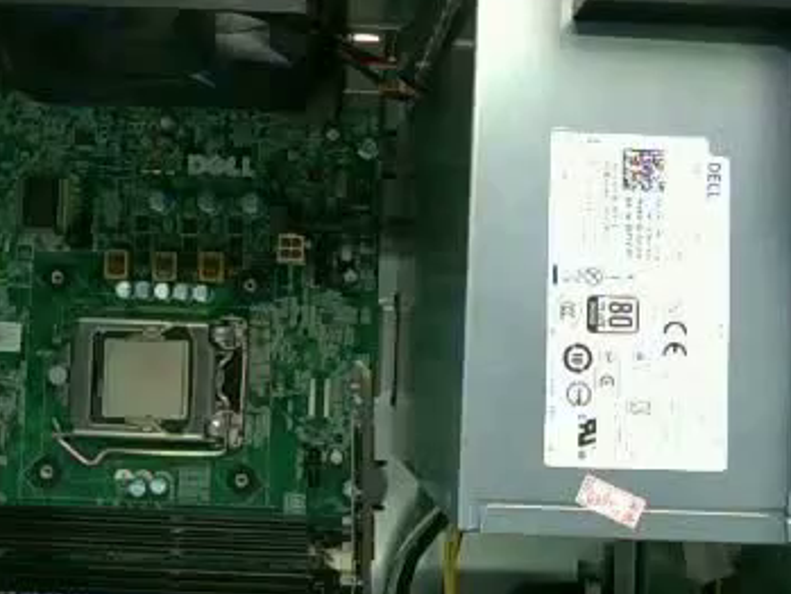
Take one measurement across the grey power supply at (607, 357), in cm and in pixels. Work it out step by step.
Actual span: about 11.7 cm
Endpoints: (599, 536), (622, 35)
Span in pixels = sqrt((622 - 599)^2 + (536 - 35)^2) = 502 px
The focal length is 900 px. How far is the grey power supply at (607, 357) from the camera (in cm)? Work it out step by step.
Distance = focal length * actual span / span in pixels = 900 * 11.7 / 502 = 21.0 cm
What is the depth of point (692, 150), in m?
0.21
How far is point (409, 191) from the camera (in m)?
0.35
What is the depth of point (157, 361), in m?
0.34
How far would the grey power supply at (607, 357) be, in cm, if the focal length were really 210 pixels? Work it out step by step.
Distance = focal length * actual span / span in pixels = 210 * 11.7 / 502 = 4.9 cm
